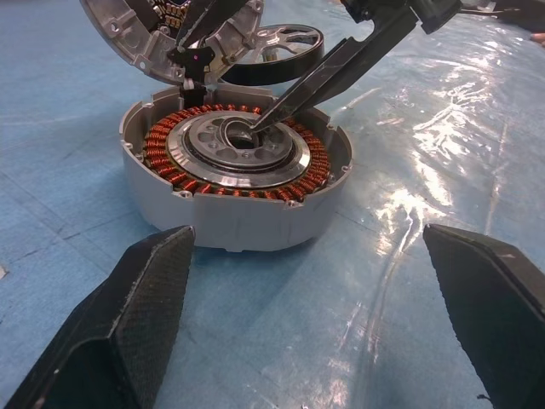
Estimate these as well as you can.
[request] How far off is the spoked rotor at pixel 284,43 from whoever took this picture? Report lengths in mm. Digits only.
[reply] 241
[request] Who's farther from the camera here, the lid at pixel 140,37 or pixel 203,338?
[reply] lid at pixel 140,37
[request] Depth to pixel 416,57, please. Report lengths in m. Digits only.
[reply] 0.366
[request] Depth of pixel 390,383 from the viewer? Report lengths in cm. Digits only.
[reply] 10.3
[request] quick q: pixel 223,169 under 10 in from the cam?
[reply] Yep
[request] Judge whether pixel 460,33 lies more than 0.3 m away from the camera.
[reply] Yep
